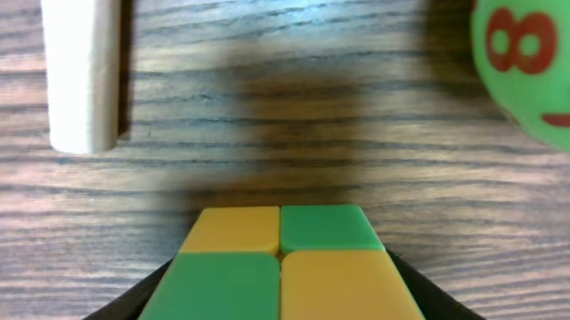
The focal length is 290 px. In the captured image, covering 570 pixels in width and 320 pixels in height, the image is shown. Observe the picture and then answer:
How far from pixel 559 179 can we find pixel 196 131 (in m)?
0.11

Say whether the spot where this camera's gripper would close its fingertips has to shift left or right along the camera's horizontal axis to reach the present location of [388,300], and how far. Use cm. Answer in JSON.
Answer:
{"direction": "right", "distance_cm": 2.1}

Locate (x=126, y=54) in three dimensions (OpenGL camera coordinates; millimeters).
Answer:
(-43, 29, -79)

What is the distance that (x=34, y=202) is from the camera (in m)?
0.09

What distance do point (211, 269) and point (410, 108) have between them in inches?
2.70

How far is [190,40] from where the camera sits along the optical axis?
0.08 m

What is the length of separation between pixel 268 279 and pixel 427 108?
0.210 feet

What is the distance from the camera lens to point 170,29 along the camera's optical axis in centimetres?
7.7

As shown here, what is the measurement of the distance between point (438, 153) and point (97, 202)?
107mm

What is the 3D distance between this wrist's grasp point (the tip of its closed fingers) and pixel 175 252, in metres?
0.04

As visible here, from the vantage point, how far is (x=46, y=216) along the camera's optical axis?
0.09 metres

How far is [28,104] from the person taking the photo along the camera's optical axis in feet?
0.27

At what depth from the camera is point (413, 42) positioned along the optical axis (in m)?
0.08

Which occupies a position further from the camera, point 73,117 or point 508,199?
point 508,199

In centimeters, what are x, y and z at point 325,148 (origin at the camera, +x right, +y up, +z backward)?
(1.3, 0.3, -8.7)

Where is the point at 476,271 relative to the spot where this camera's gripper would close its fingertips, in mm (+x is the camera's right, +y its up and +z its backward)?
(67, -4, -4)

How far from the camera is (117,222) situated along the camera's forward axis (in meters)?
0.09

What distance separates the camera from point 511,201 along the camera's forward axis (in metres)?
0.09

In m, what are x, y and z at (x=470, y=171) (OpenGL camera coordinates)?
(0.058, -0.004, -0.089)

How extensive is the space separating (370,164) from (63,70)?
0.08m

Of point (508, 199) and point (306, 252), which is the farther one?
point (508, 199)

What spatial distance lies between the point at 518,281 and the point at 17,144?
0.557 ft

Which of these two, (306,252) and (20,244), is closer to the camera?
(306,252)

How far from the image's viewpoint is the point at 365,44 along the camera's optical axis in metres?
0.08
